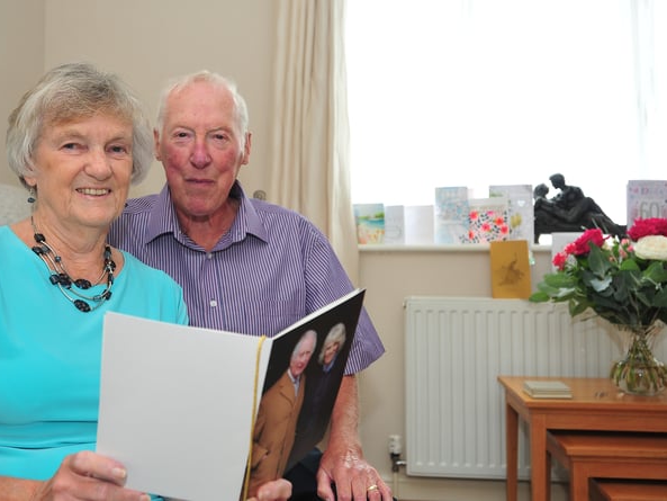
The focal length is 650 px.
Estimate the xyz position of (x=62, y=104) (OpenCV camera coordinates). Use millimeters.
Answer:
(-424, -229, 1024)

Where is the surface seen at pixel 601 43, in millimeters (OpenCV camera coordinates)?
(1099, -850, 2640)

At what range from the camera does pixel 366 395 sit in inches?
104

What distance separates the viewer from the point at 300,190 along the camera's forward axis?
102 inches

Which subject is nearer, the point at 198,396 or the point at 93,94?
the point at 198,396

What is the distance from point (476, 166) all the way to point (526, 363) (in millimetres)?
830

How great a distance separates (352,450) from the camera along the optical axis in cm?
131

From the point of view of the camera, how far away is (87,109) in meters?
1.03

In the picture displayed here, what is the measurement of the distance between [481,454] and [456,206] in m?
0.97

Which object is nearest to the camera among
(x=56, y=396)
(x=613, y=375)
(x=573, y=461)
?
(x=56, y=396)

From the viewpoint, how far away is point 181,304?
1.21 meters

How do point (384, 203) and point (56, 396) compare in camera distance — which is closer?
point (56, 396)

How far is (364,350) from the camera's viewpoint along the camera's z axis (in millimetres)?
1492

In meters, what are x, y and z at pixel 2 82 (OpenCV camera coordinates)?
(-1.25, -0.63, 2.48)

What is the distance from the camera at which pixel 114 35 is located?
2.84 m

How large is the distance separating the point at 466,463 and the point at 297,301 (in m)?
1.35

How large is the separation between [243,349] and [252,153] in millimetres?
2069

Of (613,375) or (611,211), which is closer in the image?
(613,375)

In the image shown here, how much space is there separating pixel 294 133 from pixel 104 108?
1569mm

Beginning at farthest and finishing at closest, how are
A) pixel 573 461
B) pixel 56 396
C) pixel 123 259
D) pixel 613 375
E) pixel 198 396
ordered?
pixel 613 375 → pixel 573 461 → pixel 123 259 → pixel 56 396 → pixel 198 396

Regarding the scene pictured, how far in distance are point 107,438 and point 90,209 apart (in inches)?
16.0

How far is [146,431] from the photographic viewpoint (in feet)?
2.60

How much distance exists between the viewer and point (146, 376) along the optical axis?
2.53 feet
